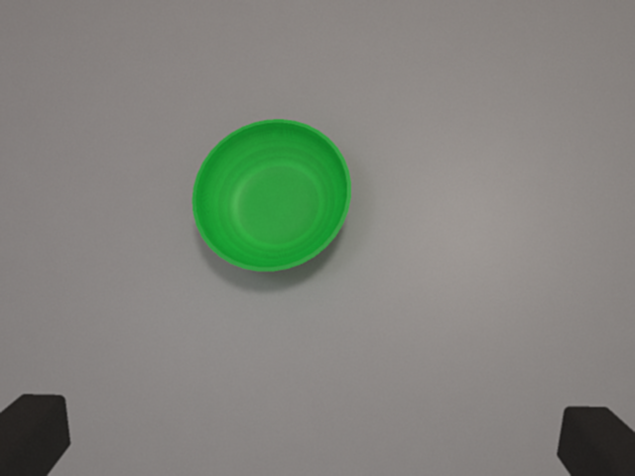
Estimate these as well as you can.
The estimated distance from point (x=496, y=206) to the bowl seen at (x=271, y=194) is 18 cm.
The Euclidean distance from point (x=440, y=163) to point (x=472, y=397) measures 18 cm.
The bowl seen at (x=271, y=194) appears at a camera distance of 40 cm.
